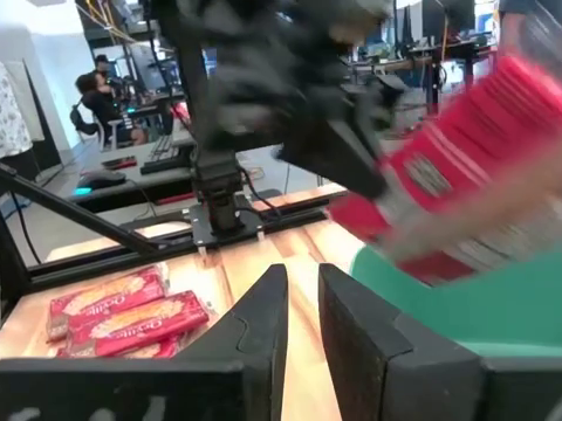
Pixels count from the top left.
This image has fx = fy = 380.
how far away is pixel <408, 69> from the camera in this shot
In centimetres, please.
The depth is 445.9 centimetres.
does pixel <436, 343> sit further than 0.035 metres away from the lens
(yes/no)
yes
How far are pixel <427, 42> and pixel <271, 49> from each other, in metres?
Straight line: 4.606 metres.
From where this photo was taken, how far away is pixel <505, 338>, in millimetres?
Roughly 375 millimetres.
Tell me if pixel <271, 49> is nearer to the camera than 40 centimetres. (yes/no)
yes
